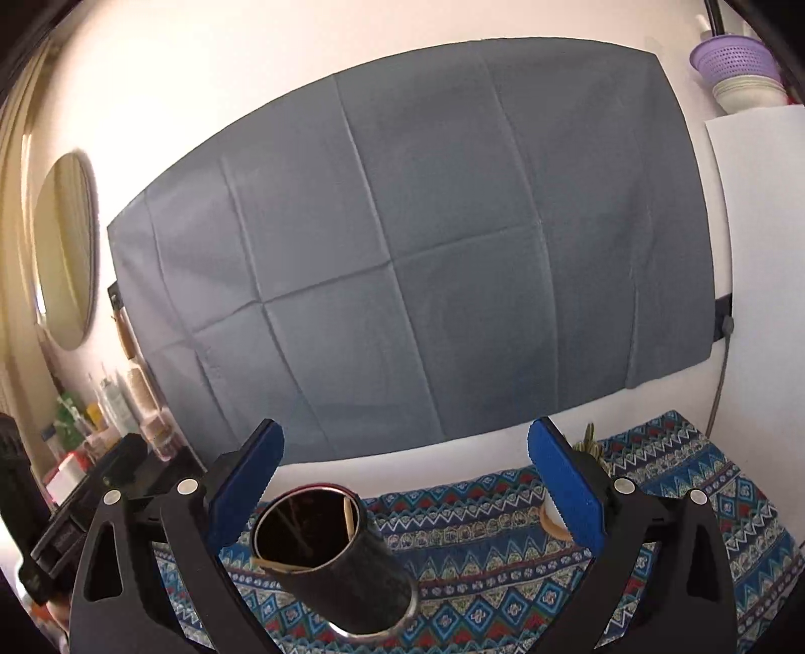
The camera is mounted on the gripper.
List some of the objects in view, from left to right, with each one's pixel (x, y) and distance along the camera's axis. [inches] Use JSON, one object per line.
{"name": "black cylindrical container", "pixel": [321, 544], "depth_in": 10.0}
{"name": "gray cloth", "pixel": [419, 248], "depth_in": 15.6}
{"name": "potted cactus", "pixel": [551, 520], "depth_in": 11.1}

